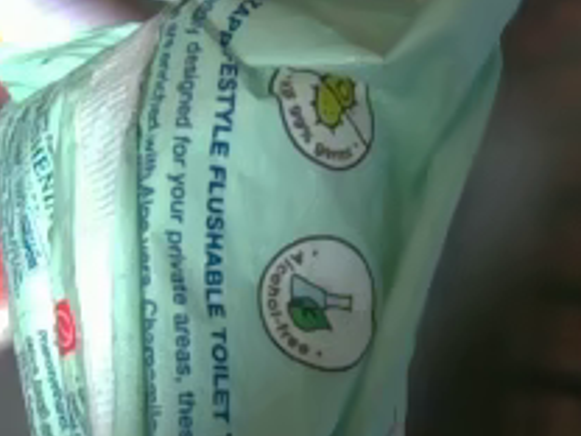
Let me know the depth of the spot at (261, 155). Give it in centimetres. Leave out the unit.
8.5

Determine whether the spot at (171, 325) is positioned at a distance of less than 4 cm from the camera.
Nope

Estimate depth: the spot at (576, 236). Give it in centimetres. Leave out the unit.
35.9

What's the range from the camera to the spot at (506, 370)? Give it in centimetres. Leave out the unit.
37.3

